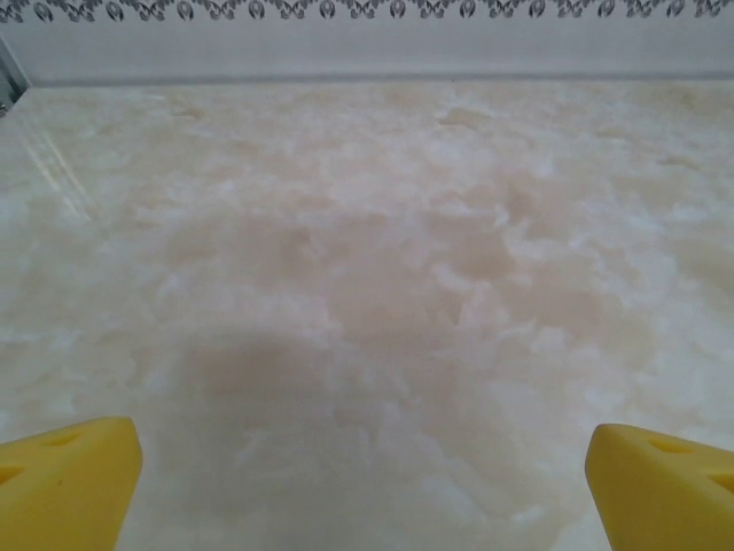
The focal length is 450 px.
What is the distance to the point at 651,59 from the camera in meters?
0.414

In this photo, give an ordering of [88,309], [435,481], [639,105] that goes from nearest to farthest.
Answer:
1. [435,481]
2. [88,309]
3. [639,105]

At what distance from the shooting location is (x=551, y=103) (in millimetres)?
366

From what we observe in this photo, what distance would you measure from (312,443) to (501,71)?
371mm

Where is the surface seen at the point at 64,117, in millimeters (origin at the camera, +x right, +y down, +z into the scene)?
(-236, -129, 357)

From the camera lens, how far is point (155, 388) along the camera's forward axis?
0.213 metres

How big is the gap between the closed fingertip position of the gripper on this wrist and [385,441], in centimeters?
11.1

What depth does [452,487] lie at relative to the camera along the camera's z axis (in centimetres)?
18.6

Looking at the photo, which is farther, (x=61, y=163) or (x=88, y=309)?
(x=61, y=163)

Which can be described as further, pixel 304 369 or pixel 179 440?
pixel 304 369

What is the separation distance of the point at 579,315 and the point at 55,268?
0.296 meters

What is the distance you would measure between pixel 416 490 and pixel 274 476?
6.0 cm

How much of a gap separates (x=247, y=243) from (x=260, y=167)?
0.074 metres

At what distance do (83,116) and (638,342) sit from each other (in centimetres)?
42.0

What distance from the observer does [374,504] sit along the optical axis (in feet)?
0.597

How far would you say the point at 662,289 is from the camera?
249 mm

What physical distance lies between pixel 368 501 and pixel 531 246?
0.172 metres

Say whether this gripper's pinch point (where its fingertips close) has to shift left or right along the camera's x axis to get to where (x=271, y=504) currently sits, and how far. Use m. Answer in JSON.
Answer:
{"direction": "left", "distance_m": 0.037}

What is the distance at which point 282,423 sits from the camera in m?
0.203

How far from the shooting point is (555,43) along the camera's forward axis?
0.405 meters

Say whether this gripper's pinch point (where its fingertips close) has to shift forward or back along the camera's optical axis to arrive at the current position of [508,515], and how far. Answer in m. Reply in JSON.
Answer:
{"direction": "forward", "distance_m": 0.085}

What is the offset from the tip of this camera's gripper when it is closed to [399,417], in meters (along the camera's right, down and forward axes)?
(0.017, 0.028, 0.111)

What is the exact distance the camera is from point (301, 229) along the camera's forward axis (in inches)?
11.00

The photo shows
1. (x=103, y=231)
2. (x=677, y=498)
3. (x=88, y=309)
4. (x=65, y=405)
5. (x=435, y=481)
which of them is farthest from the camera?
(x=103, y=231)

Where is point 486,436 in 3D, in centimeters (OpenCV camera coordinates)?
(5.6, 7.0, 19.9)

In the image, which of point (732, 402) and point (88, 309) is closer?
point (732, 402)

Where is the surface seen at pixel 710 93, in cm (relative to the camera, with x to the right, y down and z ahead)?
(29.5, -15.6, 37.5)
